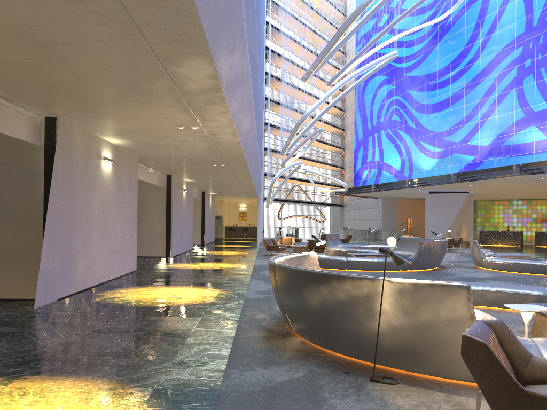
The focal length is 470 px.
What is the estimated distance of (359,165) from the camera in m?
44.7

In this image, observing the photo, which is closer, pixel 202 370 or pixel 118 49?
pixel 202 370

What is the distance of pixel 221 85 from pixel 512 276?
11308mm

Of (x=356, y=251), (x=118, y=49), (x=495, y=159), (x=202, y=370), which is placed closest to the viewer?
(x=202, y=370)

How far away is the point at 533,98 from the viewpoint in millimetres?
25913

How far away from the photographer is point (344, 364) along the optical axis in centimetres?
505

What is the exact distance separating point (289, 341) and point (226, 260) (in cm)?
1249

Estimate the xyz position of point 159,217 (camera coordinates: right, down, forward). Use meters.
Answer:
(-4.74, -0.15, 19.67)

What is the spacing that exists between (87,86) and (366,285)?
16.2ft

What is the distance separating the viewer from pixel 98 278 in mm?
11030

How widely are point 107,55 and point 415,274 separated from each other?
11163 mm

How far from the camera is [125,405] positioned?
390cm

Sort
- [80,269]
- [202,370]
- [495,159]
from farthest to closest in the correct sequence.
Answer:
[495,159], [80,269], [202,370]

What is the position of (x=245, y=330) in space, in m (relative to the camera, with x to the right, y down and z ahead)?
(-0.38, 1.52, 6.61)

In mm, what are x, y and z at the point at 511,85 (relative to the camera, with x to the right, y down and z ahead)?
(13780, -7850, 27415)

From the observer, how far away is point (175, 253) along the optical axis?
2041 cm

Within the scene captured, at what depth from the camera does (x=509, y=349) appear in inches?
145

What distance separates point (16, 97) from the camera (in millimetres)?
7562

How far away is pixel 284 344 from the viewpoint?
5885mm

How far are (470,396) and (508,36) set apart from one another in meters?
29.1

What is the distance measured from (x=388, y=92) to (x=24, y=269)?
36.3 meters

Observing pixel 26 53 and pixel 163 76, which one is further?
pixel 163 76
